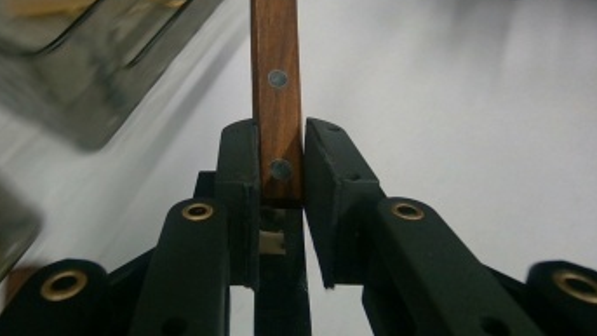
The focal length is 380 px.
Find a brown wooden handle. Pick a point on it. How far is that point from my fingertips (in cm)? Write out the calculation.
Where the fingertips would meet: pixel (277, 152), depth ≈ 11.4 cm
Brown wooden handle: pixel (274, 42), depth ≈ 10.7 cm
Forward = object depth - fingertip depth = 10.7 - 11.4 = -0.7 cm
Right of the fingertips ≈ -0.1 cm
Down from the fingertips ≈ -3.1 cm
Distance = sqrt(forward^2 + right^2 + down^2) = sqrt((-0.7)^2 + (-0.1)^2 + (-3.1)^2) = 3.2 cm
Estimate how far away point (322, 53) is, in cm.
24.7
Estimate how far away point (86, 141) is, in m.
0.187
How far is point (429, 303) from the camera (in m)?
0.050
